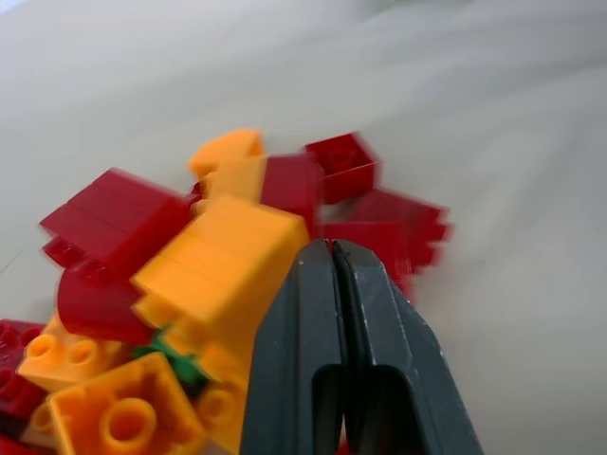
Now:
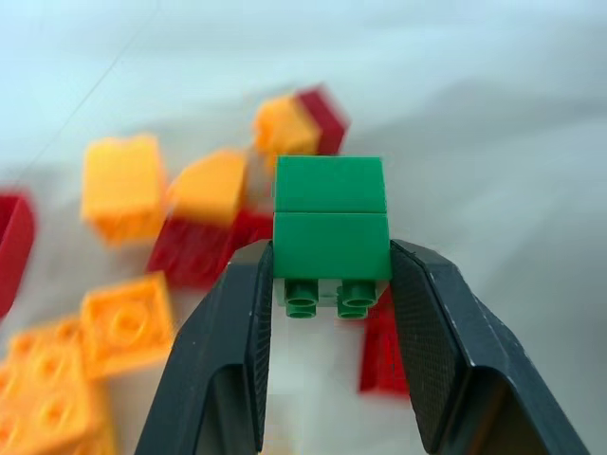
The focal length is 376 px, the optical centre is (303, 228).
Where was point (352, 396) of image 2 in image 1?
hidden
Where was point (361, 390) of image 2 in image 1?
hidden
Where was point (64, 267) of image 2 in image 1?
hidden
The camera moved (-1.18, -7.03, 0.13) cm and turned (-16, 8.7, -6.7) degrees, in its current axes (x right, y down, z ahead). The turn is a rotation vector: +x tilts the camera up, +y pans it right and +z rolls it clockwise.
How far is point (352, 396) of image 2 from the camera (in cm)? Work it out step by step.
Match in image 1: hidden, so can't triangulate
Depth ≈ 14.6 cm
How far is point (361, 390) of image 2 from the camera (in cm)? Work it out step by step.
Match in image 1: hidden, so can't triangulate
Depth ≈ 14.5 cm
